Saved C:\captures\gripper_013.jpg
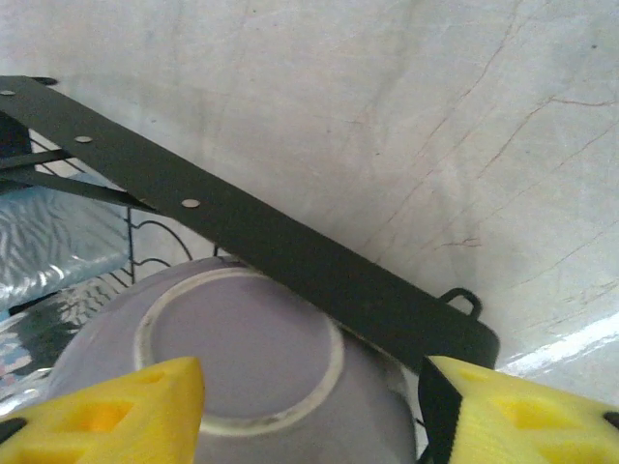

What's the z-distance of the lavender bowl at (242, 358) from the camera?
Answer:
12.8 centimeters
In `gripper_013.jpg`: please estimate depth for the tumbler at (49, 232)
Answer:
25.5 centimeters
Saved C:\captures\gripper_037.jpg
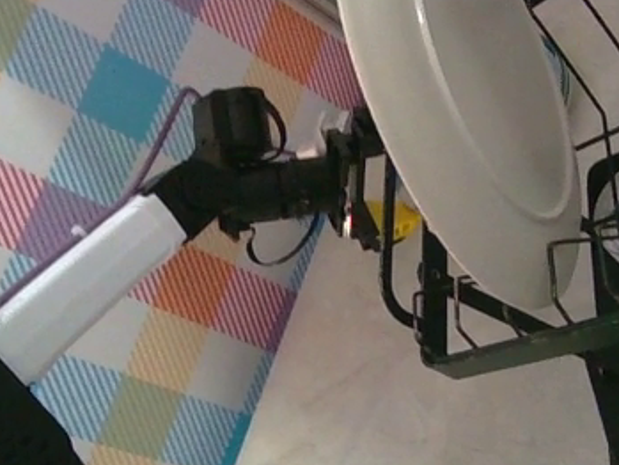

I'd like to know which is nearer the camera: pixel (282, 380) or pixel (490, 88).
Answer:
pixel (490, 88)
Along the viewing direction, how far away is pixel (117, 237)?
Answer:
54.1 centimeters
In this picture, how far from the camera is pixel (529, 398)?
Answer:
57.0 centimeters
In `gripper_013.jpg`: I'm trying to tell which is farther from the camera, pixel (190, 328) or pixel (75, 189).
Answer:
pixel (75, 189)
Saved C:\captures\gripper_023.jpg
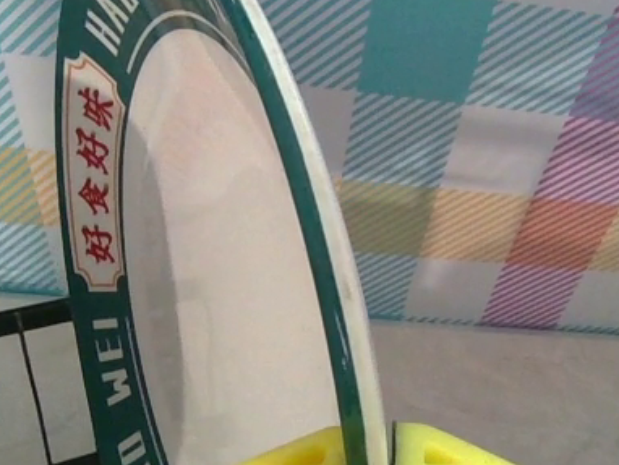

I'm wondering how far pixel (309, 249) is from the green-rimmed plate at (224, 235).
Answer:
9.8 centimeters
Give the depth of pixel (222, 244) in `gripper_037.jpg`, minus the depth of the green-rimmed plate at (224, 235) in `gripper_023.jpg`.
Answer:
72.1 centimeters
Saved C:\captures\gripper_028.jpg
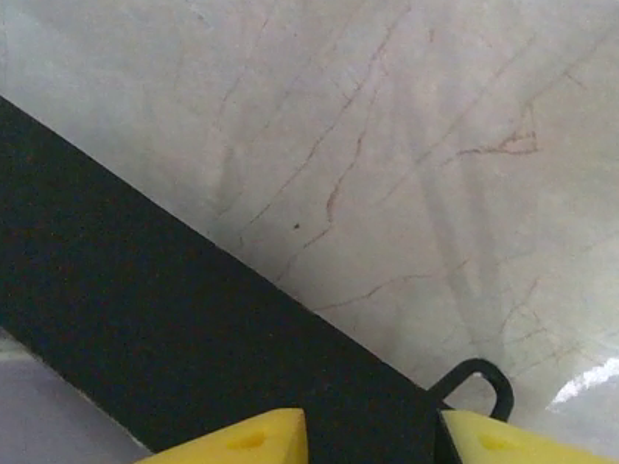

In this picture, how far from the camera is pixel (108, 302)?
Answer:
12.0 centimeters
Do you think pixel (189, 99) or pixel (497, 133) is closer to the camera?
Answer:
pixel (497, 133)
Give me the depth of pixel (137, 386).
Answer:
10.7 centimeters
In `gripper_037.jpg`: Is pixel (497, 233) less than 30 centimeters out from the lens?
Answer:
yep
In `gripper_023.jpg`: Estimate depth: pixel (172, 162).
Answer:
18.8 centimeters
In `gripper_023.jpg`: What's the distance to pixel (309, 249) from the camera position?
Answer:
7.6 centimeters
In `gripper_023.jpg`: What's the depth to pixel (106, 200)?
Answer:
22.2 centimeters
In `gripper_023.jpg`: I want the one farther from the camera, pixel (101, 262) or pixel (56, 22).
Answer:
pixel (56, 22)
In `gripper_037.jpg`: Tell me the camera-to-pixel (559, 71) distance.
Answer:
67.2 centimeters
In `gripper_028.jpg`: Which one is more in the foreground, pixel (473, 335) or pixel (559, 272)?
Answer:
pixel (559, 272)
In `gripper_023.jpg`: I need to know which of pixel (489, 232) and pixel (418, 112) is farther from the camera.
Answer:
pixel (489, 232)
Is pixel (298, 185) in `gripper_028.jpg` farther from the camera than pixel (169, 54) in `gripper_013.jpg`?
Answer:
nope
